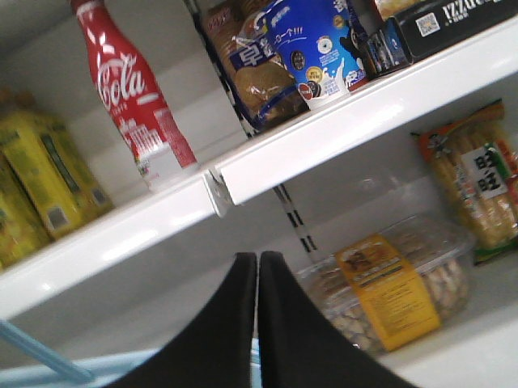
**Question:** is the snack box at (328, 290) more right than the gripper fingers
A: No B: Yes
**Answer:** B

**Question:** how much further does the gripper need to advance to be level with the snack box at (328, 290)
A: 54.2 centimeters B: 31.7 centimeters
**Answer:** B

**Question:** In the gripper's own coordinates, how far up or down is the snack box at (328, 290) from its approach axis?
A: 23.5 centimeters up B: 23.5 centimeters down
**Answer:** B

